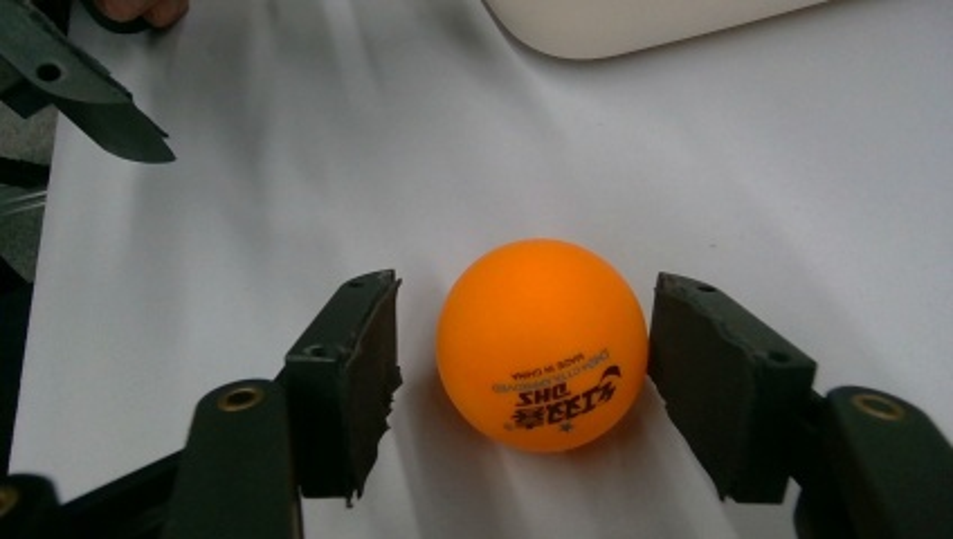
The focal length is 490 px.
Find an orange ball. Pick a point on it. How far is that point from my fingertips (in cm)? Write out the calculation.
Where the fingertips would meet: pixel (514, 297), depth: about 11.2 cm
Orange ball: pixel (540, 326), depth: about 7.8 cm
Ahead = object depth - fingertip depth = 7.8 - 11.2 = -3.4 cm
Right of the fingertips: about 0.2 cm
Down from the fingertips: about 0.3 cm
Distance = sqrt(ahead^2 + right^2 + down^2) = sqrt((-3.4)^2 + 0.2^2 + 0.3^2) = 3.4 cm
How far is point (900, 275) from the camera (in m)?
0.12
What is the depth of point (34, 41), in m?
0.08
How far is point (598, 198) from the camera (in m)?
0.14
